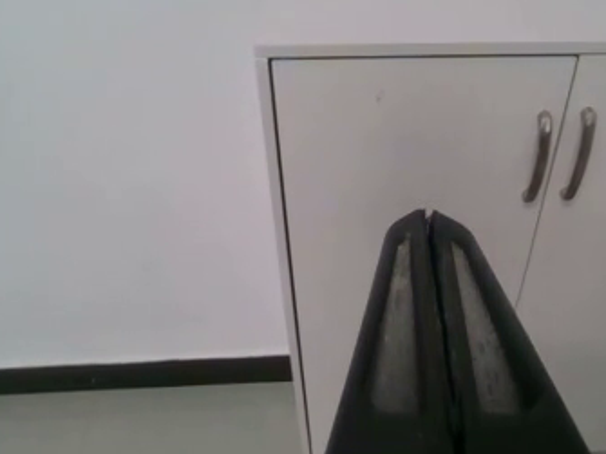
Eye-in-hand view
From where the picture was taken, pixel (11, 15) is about 0.656 meters away.
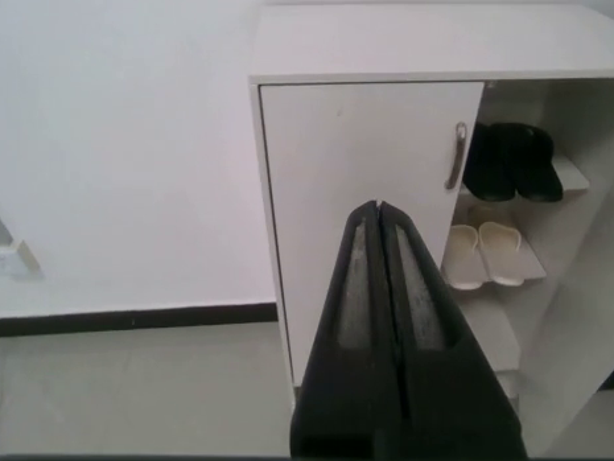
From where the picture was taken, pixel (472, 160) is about 0.603 meters away.
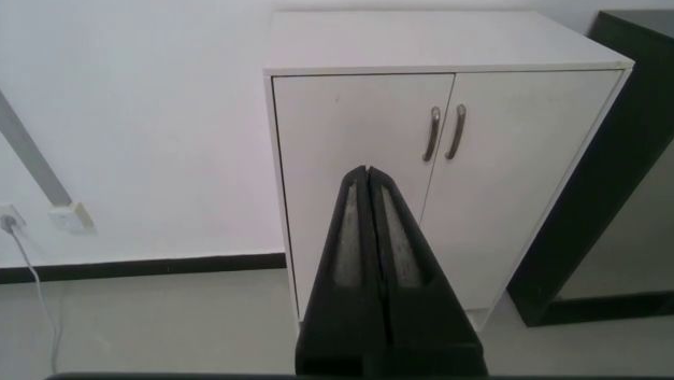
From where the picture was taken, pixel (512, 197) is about 0.580 meters away.
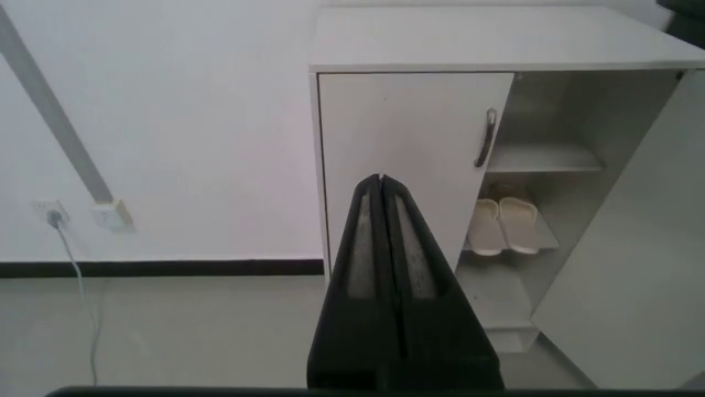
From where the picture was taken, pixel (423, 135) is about 0.444 meters away.
